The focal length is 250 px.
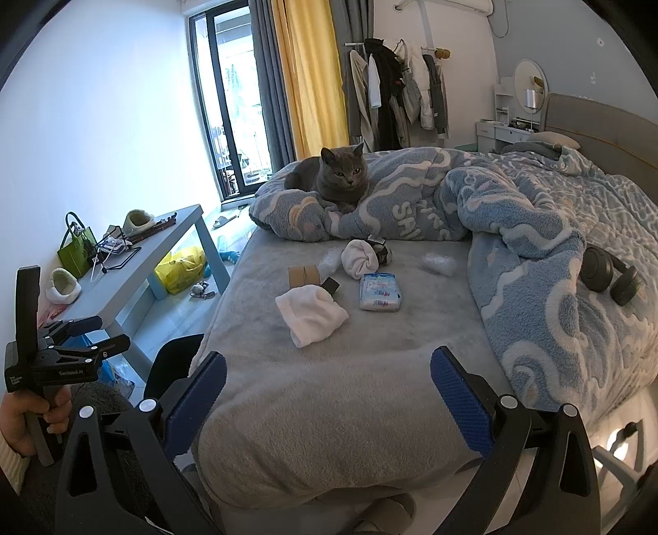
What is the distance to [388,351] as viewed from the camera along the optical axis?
284 mm

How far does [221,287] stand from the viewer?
1.193 metres

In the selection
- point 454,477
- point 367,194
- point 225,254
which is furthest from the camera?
point 225,254

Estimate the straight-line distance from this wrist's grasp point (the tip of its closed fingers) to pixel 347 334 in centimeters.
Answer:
18.6

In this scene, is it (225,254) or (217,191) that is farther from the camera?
(217,191)

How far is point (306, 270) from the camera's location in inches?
14.35

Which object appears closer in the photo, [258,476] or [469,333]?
[258,476]

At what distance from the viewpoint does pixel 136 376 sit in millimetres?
787

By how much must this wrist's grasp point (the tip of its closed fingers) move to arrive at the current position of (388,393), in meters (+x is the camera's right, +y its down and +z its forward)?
(0.061, 0.084, 0.108)

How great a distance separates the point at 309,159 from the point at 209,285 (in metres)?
0.921

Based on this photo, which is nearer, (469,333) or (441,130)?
(469,333)

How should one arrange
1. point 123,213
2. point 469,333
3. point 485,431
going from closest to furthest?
point 485,431
point 469,333
point 123,213

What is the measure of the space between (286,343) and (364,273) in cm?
16.3

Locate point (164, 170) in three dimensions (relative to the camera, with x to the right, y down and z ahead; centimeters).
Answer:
(-117.8, -76.7, 141.5)

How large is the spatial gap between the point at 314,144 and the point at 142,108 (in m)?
1.400

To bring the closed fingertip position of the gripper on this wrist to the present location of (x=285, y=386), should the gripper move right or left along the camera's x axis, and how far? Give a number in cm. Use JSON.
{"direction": "left", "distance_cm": 4.8}

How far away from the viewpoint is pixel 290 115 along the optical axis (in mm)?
1723

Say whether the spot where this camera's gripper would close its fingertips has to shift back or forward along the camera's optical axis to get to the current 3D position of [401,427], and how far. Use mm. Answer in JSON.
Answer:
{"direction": "forward", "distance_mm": 85}

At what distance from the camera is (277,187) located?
28.70 inches

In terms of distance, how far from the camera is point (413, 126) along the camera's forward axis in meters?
1.859

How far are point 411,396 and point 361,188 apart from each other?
46.7 centimetres

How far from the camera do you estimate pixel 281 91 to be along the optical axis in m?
1.603

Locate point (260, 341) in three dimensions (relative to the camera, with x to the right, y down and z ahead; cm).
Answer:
(-8.8, 8.3, 31.1)

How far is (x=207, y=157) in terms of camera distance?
2.079 metres

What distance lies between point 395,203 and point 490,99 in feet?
8.158

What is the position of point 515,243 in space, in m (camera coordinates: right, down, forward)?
(0.261, -0.048, 0.281)

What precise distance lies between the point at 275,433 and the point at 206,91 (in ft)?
9.079
